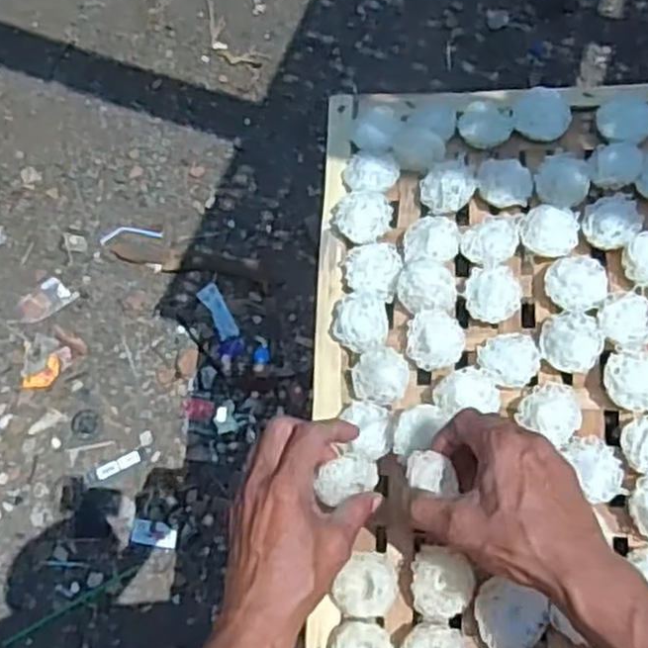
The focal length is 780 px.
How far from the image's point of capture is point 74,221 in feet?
4.888

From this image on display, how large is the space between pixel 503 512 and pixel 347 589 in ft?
0.517

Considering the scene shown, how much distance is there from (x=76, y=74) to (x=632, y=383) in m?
1.352

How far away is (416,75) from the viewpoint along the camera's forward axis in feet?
5.045

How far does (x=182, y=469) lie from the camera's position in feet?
4.394

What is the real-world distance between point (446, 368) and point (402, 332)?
0.049 metres

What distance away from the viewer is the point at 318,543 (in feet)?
1.573

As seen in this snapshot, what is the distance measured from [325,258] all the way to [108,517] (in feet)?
2.711

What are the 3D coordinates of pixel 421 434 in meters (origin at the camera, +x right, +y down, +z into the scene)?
(0.071, 0.080, 0.570)

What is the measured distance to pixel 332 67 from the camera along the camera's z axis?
5.063 feet

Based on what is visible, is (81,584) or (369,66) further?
(369,66)

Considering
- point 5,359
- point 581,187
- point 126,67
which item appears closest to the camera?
point 581,187

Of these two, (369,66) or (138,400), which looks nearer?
(138,400)

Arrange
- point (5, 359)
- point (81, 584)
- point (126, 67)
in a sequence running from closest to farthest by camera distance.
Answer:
1. point (81, 584)
2. point (5, 359)
3. point (126, 67)

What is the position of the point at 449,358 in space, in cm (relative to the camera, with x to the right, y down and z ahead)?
(9.7, 2.7, 60.5)

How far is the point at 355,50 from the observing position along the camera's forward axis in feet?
5.074

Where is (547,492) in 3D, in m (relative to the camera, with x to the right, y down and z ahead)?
(0.129, 0.096, 0.450)

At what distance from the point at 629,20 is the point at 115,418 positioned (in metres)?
1.232

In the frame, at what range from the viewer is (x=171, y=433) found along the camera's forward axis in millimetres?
1359

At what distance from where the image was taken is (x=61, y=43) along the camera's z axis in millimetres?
1592

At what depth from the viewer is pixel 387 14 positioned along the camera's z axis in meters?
1.559

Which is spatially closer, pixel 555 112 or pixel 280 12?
pixel 555 112

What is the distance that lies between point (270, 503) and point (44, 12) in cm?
145.2
